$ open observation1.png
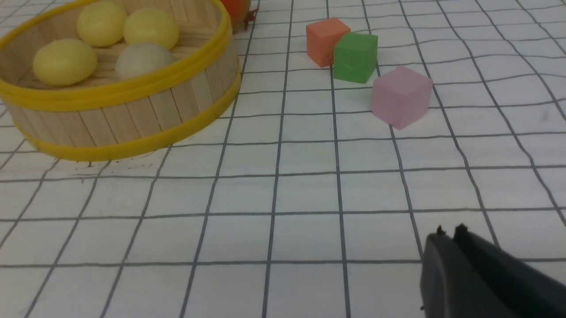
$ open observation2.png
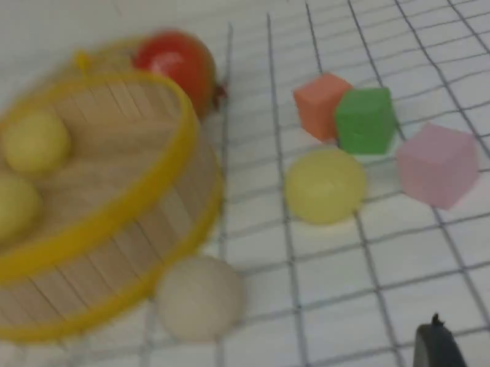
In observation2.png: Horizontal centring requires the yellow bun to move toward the right.
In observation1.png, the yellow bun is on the left.
